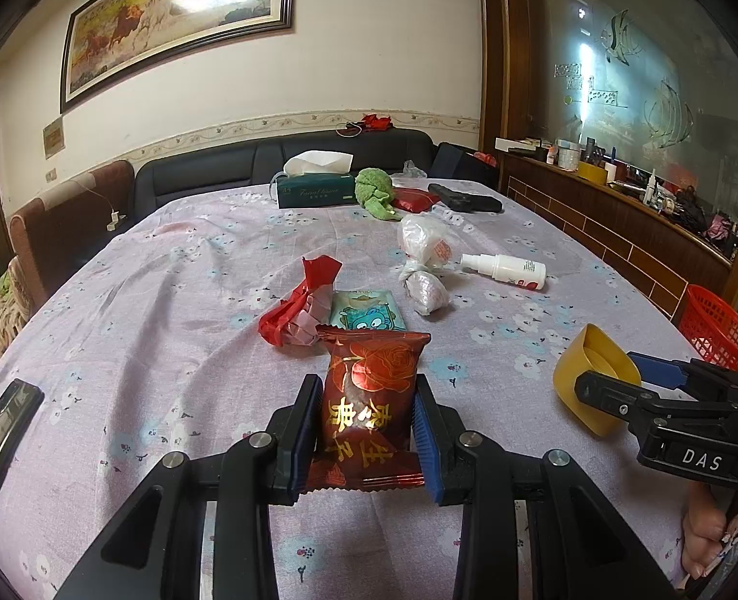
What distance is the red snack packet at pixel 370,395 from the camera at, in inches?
Looking through the camera, the red snack packet at pixel 370,395 is about 3.9 inches away.
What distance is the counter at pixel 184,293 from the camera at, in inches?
Looking through the camera, the counter at pixel 184,293 is about 11.0 inches away.
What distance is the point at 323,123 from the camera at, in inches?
Looking through the camera, the point at 323,123 is about 60.4 inches away.
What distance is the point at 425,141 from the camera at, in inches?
Looking through the camera, the point at 425,141 is about 58.3 inches away.
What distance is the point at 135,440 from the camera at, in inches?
Looking through the camera, the point at 135,440 is about 5.2 inches away.
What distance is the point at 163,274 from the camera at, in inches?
Looking through the camera, the point at 163,274 is about 12.2 inches away.
